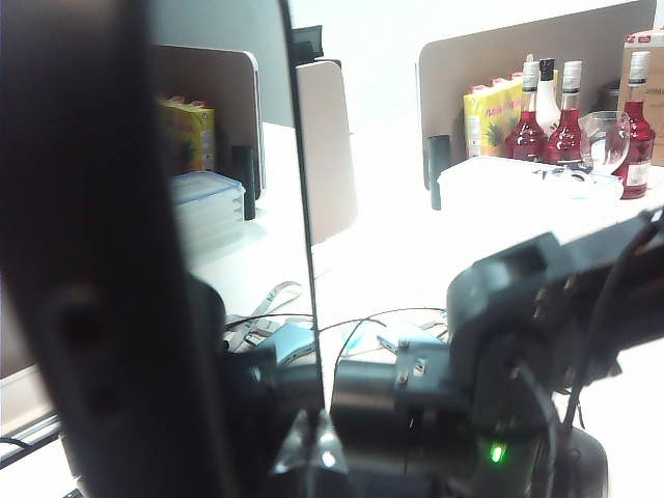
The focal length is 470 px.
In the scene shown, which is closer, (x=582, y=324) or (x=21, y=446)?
(x=582, y=324)

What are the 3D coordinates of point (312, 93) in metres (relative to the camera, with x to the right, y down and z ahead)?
(-0.050, -0.280, 0.844)

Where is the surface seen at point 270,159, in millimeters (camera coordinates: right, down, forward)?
(-119, -154, 796)

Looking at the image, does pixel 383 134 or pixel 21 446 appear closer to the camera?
pixel 21 446

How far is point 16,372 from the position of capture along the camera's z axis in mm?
629

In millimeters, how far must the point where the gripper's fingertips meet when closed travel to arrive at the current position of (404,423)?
157

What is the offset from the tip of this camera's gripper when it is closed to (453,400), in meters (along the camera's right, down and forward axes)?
(0.064, 0.036, 0.136)

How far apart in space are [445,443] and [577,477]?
0.259m

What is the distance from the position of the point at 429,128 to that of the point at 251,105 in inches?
18.55

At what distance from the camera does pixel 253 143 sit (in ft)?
2.416

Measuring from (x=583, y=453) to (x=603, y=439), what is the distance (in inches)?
2.61

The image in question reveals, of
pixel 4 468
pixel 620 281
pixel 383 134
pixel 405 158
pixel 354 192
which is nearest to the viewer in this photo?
pixel 620 281

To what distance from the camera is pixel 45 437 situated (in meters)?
0.582

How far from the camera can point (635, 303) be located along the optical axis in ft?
0.640

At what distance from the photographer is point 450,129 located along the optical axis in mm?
1084

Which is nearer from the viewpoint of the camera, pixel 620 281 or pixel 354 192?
pixel 620 281

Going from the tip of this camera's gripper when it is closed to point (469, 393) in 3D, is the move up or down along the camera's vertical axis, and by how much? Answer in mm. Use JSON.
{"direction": "down", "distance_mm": 31}

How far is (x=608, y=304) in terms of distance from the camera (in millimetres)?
193

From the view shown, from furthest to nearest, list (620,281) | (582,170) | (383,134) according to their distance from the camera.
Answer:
(383,134) > (582,170) > (620,281)

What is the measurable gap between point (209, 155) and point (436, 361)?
591 mm

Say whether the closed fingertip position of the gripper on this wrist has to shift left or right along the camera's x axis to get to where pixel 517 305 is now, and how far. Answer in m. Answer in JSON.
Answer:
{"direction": "right", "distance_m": 0.084}

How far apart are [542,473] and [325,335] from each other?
47.1cm

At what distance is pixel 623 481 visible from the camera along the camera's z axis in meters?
0.434

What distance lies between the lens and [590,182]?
0.801 meters

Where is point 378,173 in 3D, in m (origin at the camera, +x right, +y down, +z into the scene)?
(0.110, -0.226, 1.389)

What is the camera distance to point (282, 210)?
2.744 feet
